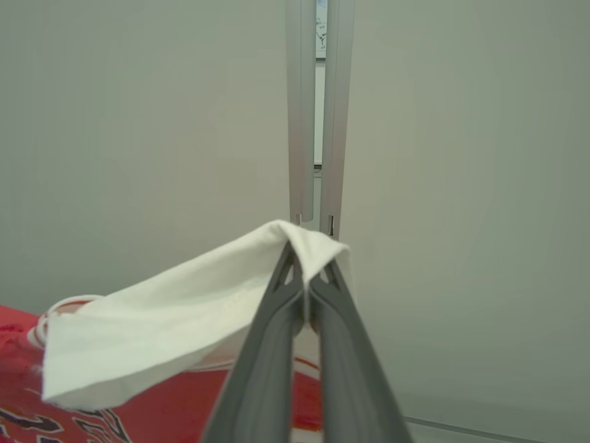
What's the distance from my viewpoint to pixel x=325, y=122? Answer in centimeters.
41.5 centimeters
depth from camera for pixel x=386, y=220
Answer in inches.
17.8 inches
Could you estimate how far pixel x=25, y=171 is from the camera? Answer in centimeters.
52.6 centimeters
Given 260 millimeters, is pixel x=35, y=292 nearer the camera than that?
nope
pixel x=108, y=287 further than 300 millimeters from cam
yep
